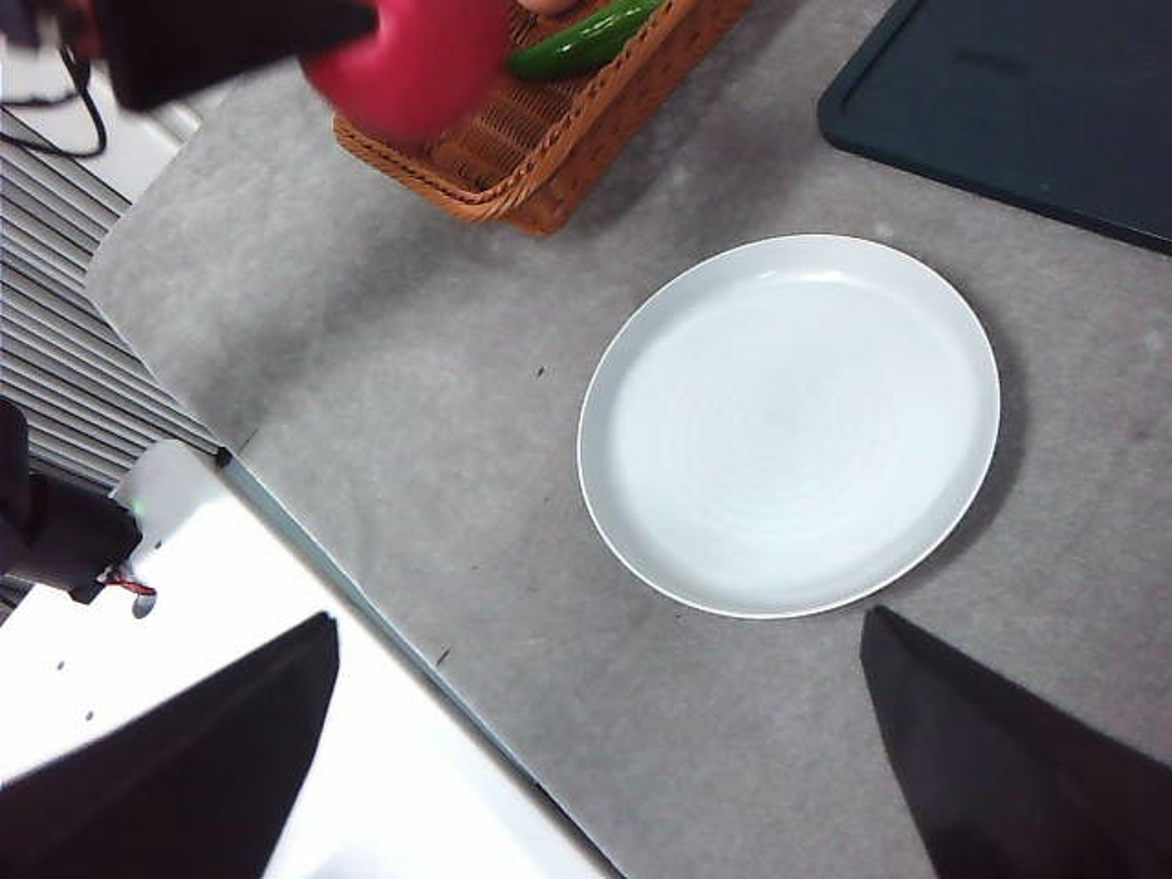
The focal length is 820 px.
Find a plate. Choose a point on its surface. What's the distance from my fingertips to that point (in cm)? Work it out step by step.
Where the fingertips would meet: pixel (607, 635), depth ~ 12.3 cm
Plate: pixel (792, 427), depth ~ 37.2 cm
Forward = object depth - fingertip depth = 37.2 - 12.3 = 24.9 cm
Right of the fingertips ~ 8.5 cm
Down from the fingertips ~ -3.4 cm
Straight-line distance = sqrt(forward**2 + right**2 + down**2) = sqrt(24.9**2 + 8.5**2 + (-3.4)**2) = 26.5 cm
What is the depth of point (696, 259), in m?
0.440
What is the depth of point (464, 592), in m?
0.413
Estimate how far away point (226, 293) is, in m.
0.612
